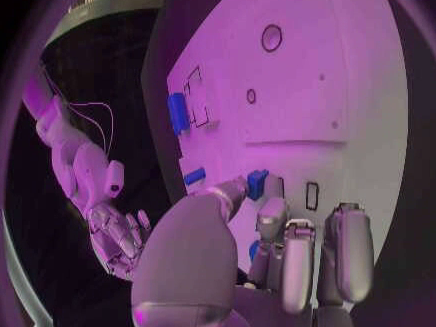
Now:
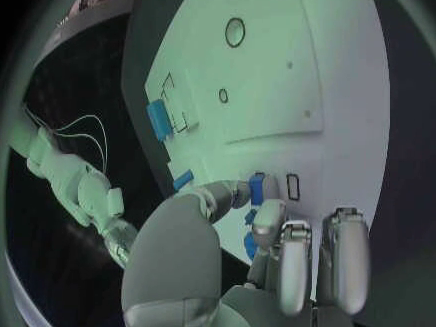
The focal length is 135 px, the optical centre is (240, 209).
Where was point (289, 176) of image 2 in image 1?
[309, 184]
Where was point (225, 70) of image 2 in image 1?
[256, 72]
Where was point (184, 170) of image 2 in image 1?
[196, 167]
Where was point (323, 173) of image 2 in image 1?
[342, 185]
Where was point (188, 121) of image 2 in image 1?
[210, 117]
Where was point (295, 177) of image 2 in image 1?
[315, 186]
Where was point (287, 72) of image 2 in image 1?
[318, 83]
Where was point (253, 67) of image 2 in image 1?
[285, 73]
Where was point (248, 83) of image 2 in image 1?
[279, 87]
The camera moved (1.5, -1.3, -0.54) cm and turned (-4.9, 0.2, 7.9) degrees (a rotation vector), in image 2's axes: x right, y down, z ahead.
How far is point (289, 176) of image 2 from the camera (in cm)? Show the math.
Match in image 1: (309, 184)
Lens distortion: too large to triangulate
Estimated depth ≈ 12.3 cm
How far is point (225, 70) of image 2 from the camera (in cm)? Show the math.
Match in image 1: (256, 72)
Lens distortion: too large to triangulate
Estimated depth ≈ 10.5 cm
